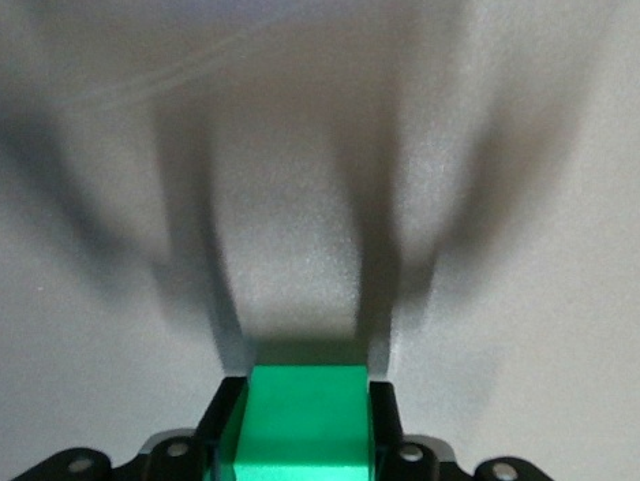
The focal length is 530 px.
Question: Check the photo: how much farther is the spot at pixel column 232, row 360 than the green cube located at column 304, row 446? Reply in plain English. Don't guess: give "missing" if it isn't shown.
Answer: 0.036 m farther.

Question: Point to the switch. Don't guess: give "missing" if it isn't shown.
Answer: missing

